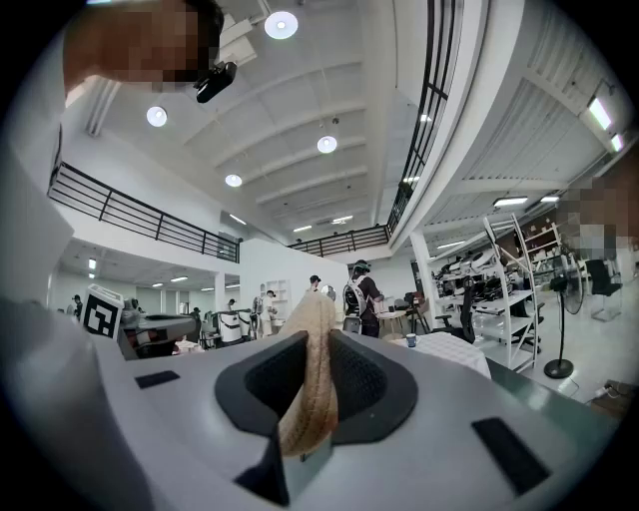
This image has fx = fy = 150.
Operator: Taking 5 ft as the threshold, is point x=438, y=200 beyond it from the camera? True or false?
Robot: true
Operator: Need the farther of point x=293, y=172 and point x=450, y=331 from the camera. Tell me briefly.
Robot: Point x=293, y=172 sits farther back.
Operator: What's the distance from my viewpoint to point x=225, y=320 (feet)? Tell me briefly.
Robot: Estimated at 11.6 ft.
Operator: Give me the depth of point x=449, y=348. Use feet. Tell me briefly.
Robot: About 2.4 ft.
